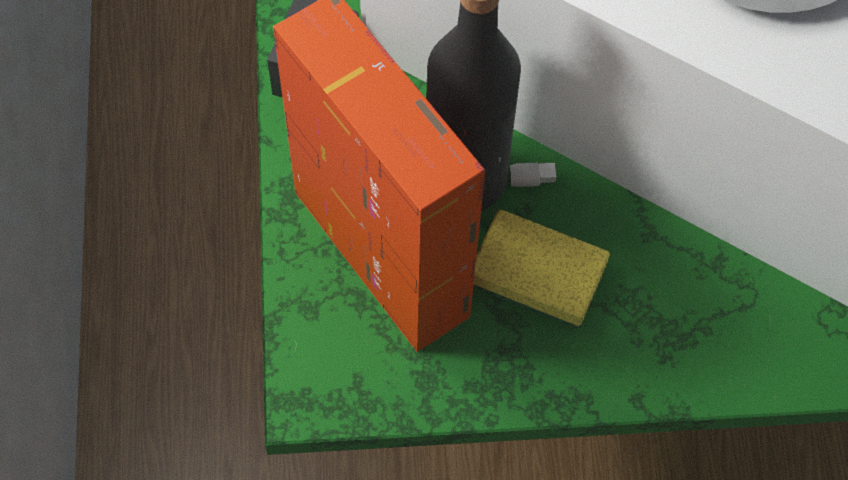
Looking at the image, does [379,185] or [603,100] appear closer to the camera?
[379,185]

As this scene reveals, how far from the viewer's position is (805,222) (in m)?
1.284

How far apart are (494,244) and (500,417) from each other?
0.500ft

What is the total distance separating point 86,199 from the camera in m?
2.227

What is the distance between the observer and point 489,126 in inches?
49.39

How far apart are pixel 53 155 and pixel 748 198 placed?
1.045 metres

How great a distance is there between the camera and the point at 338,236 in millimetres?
1345

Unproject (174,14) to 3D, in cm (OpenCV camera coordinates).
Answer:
(-38.5, -34.8, 237.0)

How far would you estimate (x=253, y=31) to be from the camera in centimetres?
235.8

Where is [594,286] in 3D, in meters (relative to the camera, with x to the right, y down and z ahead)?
(0.148, 0.040, 1.331)

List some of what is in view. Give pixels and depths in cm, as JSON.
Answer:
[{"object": "sponge", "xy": [539, 268], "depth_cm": 133.7}]

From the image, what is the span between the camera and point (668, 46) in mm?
1200

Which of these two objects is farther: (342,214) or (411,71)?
(411,71)

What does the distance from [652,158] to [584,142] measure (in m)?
0.071

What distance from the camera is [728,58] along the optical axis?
3.924ft

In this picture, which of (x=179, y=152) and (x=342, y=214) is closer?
(x=342, y=214)

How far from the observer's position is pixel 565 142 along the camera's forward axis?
1.397m

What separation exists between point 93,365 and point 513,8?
41.89 inches
